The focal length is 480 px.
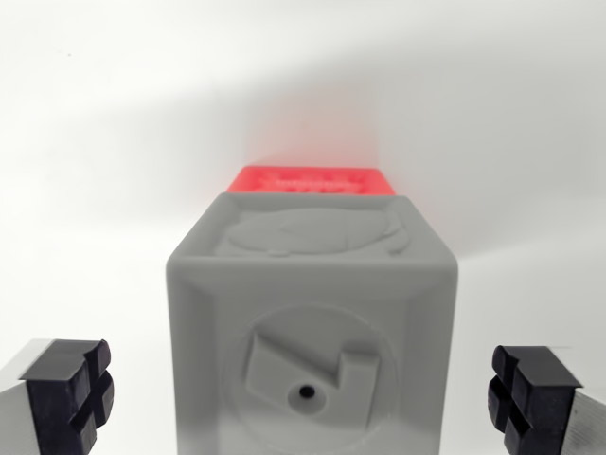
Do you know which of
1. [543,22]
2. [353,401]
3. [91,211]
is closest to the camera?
[353,401]

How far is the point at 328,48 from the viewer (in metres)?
0.177

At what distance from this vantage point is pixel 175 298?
0.295 ft

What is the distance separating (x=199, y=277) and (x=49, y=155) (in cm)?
13.5

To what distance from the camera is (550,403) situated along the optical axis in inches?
3.53

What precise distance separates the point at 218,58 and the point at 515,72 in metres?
0.110

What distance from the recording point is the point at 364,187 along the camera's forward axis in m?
0.166

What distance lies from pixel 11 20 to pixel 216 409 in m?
0.164

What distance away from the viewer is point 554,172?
0.189 meters

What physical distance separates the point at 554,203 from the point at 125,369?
0.641ft

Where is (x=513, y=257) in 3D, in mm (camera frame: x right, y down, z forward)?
(84, 12, 198)

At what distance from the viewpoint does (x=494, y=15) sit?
17.3 centimetres

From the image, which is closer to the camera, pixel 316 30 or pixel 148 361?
pixel 316 30

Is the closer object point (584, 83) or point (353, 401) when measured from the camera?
point (353, 401)

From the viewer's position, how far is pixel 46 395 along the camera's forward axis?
0.089 metres

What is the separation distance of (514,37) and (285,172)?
0.316 ft

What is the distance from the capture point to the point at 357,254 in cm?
9.6

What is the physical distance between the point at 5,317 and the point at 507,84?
0.745 ft

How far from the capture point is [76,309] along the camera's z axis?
20.8cm

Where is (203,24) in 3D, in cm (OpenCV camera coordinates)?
(-3.9, -7.4, 17.5)

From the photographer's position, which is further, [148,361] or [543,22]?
[148,361]

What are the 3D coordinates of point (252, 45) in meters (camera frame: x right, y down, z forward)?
(-0.021, -0.068, 0.177)

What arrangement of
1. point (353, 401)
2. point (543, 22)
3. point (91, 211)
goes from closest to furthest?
point (353, 401), point (543, 22), point (91, 211)
